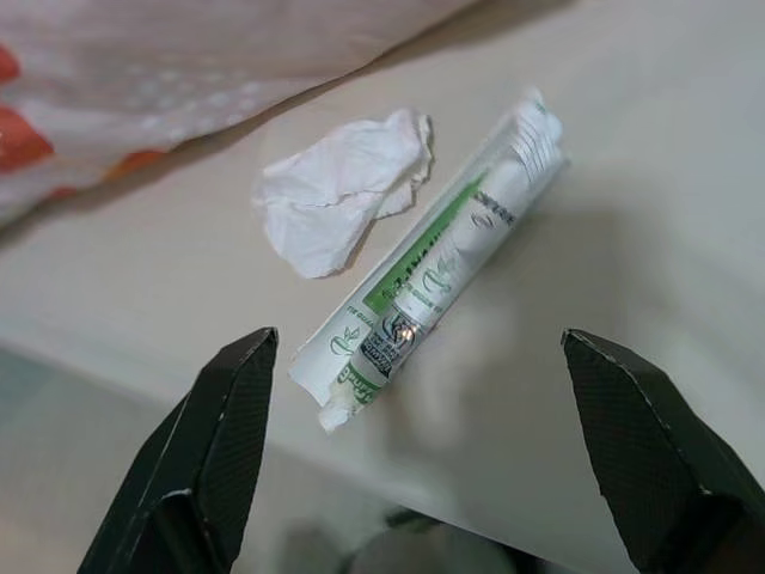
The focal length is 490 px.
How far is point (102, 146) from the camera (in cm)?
22.4
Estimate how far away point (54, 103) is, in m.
0.193
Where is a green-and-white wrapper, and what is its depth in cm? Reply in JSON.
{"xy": [436, 258], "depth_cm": 16.9}
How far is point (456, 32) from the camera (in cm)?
20.1
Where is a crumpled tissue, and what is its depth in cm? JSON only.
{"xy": [340, 191], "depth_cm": 20.4}
